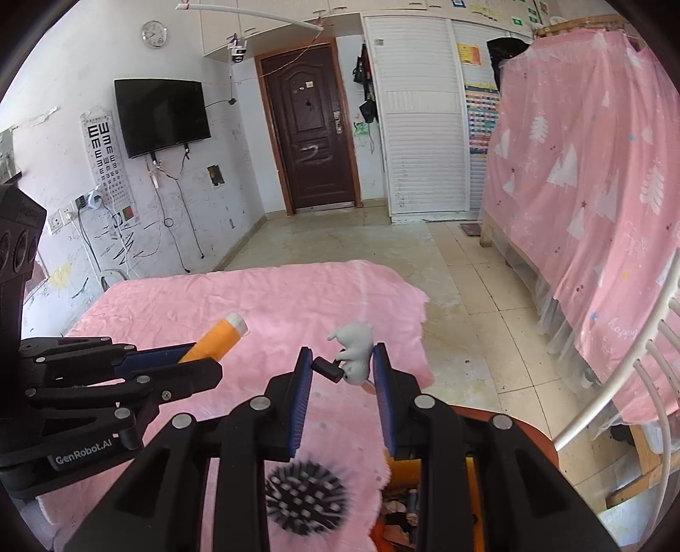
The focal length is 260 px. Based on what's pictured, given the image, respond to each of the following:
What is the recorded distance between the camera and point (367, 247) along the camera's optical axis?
6.814 feet

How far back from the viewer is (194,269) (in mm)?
1740

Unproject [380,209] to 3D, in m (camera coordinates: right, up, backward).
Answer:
(0.432, 0.877, -2.759)

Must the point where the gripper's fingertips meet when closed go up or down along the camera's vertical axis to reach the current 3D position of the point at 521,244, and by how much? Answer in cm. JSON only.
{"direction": "up", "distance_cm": 29.8}

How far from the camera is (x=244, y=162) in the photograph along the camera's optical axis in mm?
2499

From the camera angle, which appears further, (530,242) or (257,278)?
(530,242)

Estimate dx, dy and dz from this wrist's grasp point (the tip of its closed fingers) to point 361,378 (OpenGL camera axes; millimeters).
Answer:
(8, -6, 10)

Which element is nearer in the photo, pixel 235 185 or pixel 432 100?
pixel 432 100

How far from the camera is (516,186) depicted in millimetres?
1197

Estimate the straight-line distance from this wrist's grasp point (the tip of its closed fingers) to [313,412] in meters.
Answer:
0.06

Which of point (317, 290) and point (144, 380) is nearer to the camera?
point (144, 380)

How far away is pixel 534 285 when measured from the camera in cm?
115.0

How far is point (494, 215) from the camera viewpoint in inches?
59.16

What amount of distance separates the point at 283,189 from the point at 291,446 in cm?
312.3

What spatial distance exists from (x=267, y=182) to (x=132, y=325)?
2.92 metres

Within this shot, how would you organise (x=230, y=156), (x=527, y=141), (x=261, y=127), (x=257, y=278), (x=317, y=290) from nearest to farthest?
1. (x=317, y=290)
2. (x=257, y=278)
3. (x=527, y=141)
4. (x=230, y=156)
5. (x=261, y=127)

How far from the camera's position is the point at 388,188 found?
2.22 m

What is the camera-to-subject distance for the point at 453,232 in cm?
208.0

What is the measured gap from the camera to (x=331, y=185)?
9.356ft

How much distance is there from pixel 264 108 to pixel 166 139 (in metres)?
1.48

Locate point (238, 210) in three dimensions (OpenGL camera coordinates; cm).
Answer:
(-104.2, 80.3, -243.1)

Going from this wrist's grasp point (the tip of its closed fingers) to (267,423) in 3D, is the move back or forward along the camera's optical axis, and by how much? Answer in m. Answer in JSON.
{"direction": "back", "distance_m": 0.056}

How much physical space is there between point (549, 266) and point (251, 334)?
1322 mm

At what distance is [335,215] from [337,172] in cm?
51.4

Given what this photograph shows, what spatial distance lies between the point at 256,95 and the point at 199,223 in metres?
1.69

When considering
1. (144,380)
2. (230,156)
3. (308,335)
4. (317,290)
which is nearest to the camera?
(144,380)

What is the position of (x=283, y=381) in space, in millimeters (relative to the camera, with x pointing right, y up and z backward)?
(-22, -36, -95)
